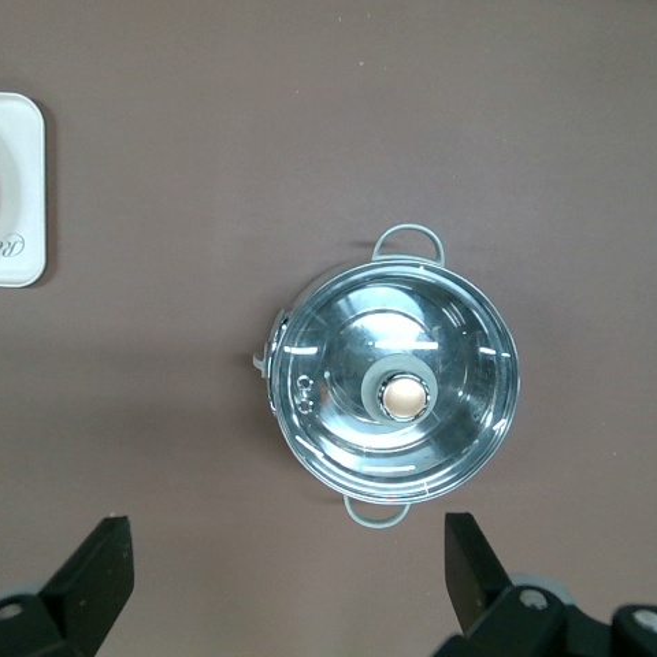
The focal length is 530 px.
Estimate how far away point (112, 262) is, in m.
0.625
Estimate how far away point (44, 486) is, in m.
0.651
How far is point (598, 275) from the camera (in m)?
0.636
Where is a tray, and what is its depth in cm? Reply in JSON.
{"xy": [13, 192], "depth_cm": 61.2}
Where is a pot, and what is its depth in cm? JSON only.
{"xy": [396, 386], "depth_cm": 46.3}
